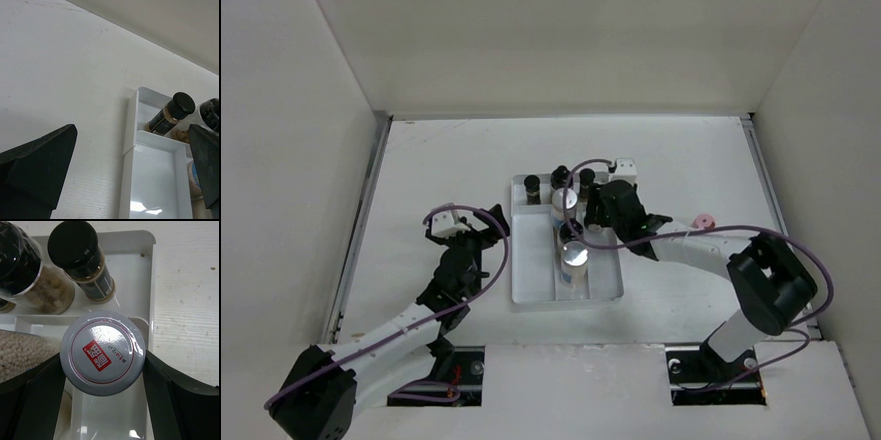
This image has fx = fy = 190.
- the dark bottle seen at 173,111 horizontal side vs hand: right
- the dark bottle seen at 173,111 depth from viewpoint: 303 millimetres
